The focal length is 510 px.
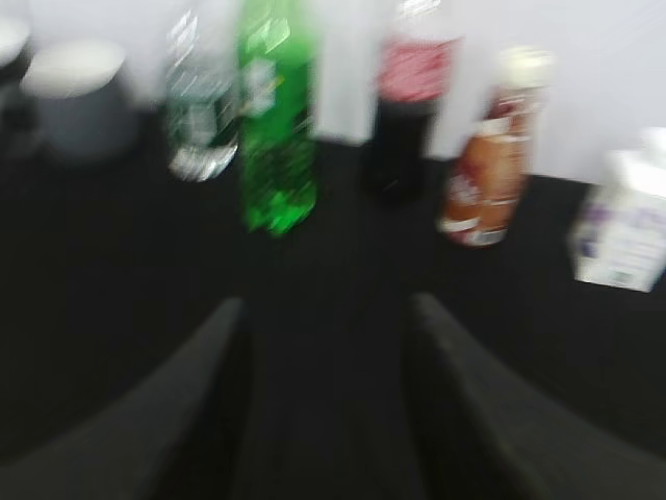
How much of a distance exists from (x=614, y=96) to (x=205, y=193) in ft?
1.19

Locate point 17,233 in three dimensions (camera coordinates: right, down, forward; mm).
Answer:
(-222, 2, 360)

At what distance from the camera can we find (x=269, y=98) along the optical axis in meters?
0.33

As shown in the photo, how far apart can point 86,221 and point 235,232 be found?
108 millimetres

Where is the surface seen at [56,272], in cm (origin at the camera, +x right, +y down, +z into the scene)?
(-18.2, 2.7, 33.6)

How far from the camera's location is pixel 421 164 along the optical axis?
42.9cm

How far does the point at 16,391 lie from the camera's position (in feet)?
0.90

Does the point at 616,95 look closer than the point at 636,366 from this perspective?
No

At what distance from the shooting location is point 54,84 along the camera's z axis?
0.41 meters

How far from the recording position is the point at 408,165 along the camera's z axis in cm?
41.9

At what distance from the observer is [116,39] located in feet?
1.73

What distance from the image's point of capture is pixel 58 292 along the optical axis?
324mm

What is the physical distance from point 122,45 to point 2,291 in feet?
1.01

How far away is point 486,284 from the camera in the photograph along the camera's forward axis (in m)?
0.35

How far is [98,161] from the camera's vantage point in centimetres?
42.8

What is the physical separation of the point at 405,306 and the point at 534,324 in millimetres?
84

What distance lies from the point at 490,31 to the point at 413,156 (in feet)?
0.43

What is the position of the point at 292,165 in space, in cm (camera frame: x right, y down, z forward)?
(-3.0, -4.6, 35.7)

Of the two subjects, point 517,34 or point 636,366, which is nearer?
point 636,366

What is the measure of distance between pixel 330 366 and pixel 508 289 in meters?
0.14
